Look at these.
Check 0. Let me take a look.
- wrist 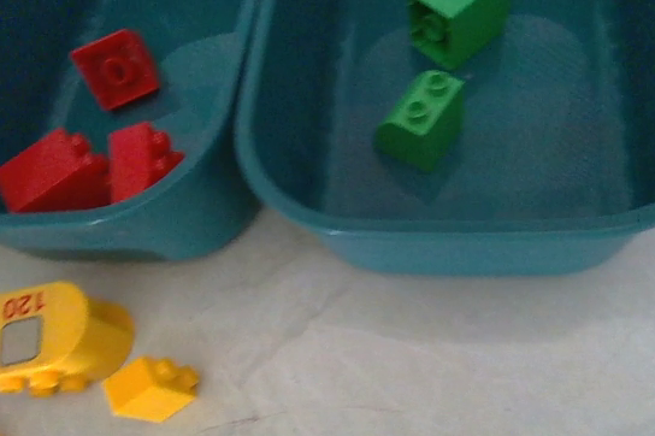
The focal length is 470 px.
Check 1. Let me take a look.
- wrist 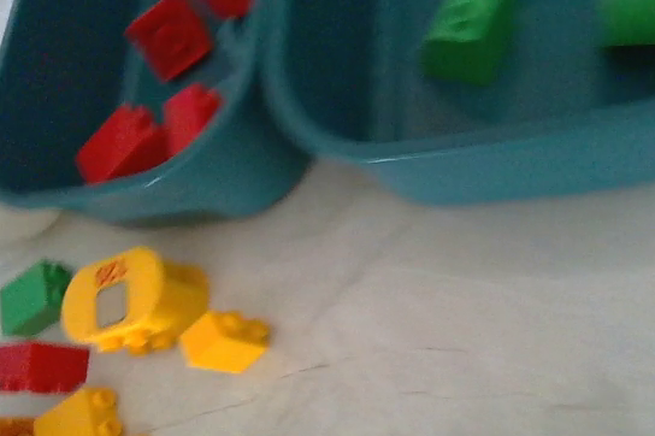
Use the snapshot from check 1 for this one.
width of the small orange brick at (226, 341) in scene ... 3.6 cm
